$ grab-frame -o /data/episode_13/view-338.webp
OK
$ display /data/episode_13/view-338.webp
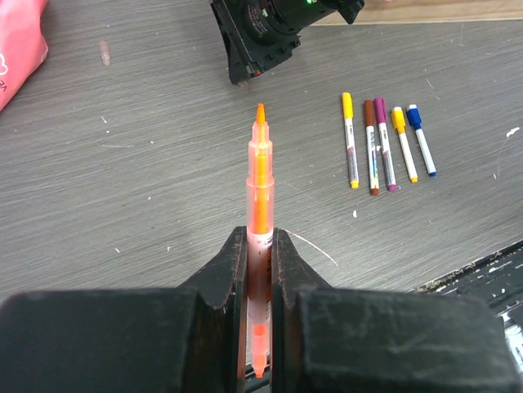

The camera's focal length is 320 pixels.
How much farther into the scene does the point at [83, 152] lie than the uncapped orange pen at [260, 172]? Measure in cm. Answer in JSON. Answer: {"result_cm": 27.9}
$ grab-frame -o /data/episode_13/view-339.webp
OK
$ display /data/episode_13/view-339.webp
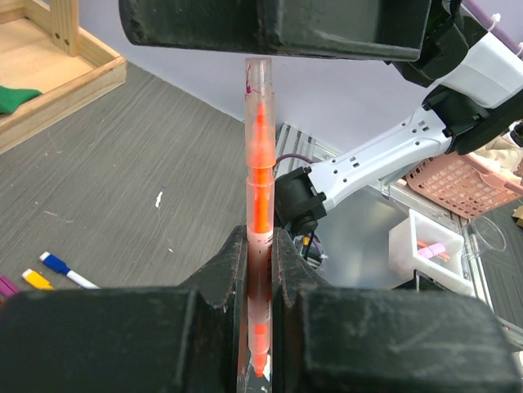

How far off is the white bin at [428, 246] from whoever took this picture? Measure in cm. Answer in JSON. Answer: {"result_cm": 68.4}
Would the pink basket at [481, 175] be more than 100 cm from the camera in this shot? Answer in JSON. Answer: {"result": false}
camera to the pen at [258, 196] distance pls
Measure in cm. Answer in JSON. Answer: {"result_cm": 10.7}
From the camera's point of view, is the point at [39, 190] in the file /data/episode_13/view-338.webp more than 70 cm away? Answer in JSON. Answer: {"result": false}
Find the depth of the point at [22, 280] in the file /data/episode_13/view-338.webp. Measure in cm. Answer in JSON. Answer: {"result_cm": 34.0}
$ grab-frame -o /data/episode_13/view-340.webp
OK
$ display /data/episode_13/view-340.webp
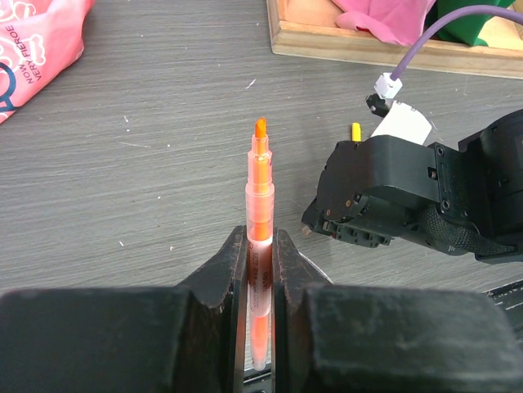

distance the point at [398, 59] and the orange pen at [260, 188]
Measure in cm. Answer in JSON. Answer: {"result_cm": 54.0}
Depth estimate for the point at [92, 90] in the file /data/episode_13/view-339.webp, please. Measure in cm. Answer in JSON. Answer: {"result_cm": 55.8}
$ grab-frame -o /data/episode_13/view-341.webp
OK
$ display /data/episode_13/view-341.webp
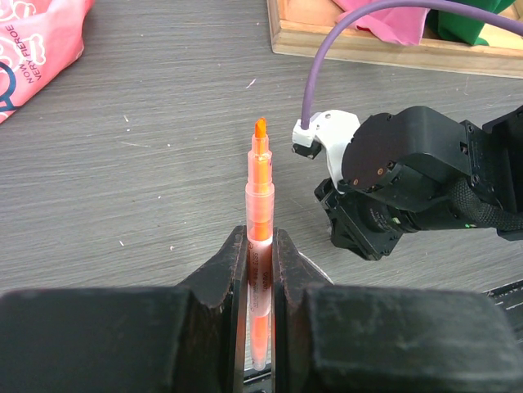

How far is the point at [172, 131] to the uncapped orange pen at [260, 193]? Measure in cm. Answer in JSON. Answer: {"result_cm": 35.1}
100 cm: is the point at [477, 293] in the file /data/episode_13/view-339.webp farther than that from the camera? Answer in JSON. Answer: {"result": false}
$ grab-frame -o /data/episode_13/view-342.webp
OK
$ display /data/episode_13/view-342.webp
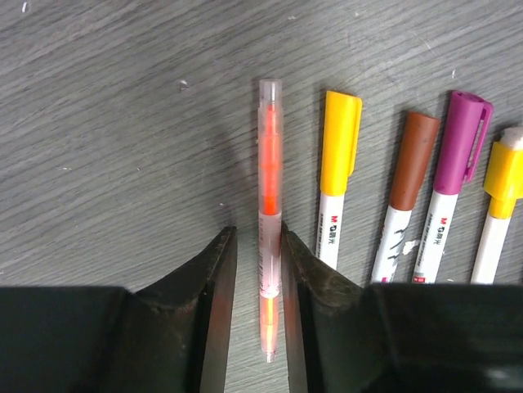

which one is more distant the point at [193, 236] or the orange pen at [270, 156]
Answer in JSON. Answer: {"result": "point at [193, 236]"}
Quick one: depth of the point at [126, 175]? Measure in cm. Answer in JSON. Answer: {"result_cm": 13.3}
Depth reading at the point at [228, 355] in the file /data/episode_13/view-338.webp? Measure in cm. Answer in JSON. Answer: {"result_cm": 7.6}
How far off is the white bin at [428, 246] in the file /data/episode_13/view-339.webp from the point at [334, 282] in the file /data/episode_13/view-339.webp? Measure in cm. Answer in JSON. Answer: {"result_cm": 25.5}
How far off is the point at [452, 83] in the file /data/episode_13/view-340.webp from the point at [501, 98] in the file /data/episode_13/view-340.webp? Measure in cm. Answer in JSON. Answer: {"result_cm": 10.2}
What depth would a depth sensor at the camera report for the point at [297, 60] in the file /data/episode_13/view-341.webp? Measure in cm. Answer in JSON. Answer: {"result_cm": 51.4}
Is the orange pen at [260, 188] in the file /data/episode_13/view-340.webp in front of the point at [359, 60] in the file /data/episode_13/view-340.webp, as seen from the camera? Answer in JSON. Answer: {"result": true}
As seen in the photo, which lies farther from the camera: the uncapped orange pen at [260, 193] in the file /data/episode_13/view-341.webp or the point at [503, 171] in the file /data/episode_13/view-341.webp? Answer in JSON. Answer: {"result": "point at [503, 171] in the file /data/episode_13/view-341.webp"}
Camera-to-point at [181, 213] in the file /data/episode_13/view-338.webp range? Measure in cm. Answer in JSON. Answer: {"result_cm": 38.5}
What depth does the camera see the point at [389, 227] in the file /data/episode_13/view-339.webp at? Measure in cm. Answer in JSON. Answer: {"result_cm": 72.9}
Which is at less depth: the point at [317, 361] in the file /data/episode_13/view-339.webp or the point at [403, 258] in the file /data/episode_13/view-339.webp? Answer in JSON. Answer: {"result": "point at [317, 361] in the file /data/episode_13/view-339.webp"}
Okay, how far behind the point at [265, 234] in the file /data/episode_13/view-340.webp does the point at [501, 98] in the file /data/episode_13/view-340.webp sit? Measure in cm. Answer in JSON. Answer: {"result_cm": 46.9}
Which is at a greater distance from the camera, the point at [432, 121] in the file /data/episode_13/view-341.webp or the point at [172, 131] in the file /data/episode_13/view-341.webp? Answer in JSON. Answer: {"result": "point at [172, 131] in the file /data/episode_13/view-341.webp"}
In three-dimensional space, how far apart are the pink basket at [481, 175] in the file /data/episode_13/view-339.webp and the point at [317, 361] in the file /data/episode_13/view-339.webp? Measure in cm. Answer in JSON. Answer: {"result_cm": 85.6}
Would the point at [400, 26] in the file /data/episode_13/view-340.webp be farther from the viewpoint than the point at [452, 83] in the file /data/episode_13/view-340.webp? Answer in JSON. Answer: {"result": false}
